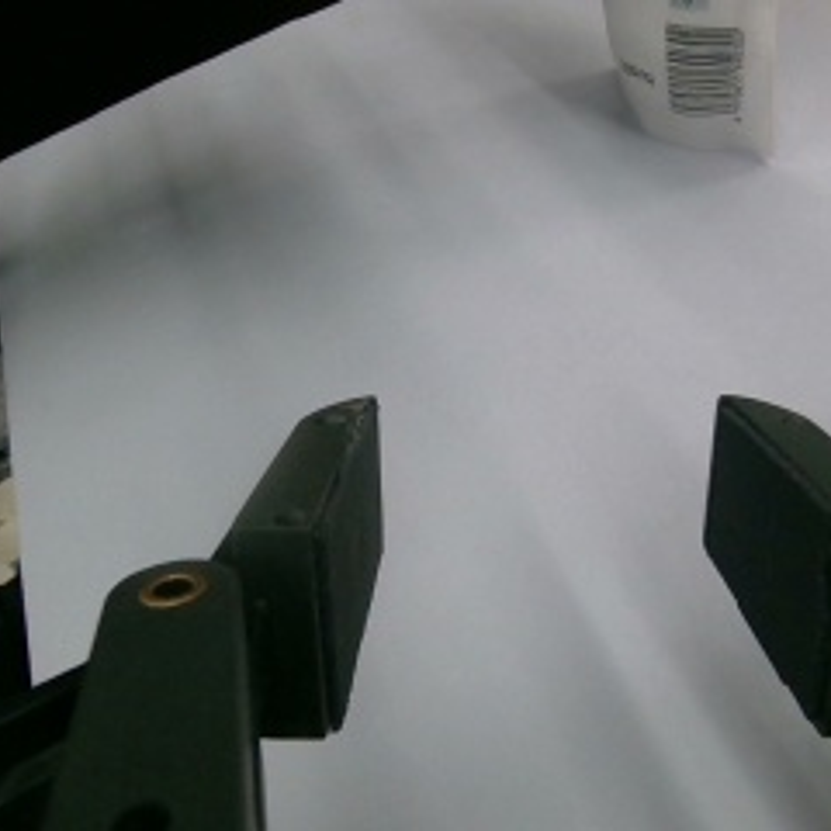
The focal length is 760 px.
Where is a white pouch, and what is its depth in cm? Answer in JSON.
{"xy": [690, 43], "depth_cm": 24.2}
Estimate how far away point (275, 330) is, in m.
0.27
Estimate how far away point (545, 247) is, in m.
0.26
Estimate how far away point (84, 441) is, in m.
0.26
